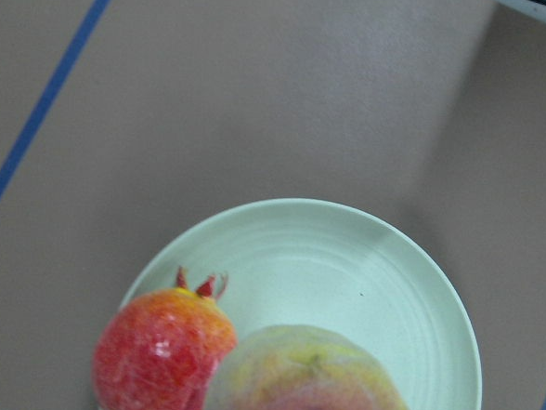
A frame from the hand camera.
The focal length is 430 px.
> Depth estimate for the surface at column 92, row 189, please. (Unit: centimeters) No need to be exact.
29 cm
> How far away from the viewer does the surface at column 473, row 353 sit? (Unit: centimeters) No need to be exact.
28 cm
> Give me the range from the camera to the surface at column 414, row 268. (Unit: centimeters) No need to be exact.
28 cm
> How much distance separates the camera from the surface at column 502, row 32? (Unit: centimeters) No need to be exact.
31 cm
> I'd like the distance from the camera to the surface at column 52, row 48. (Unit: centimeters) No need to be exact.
30 cm
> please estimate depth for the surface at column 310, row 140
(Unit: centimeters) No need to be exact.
30 cm
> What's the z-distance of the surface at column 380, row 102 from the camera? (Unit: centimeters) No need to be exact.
30 cm
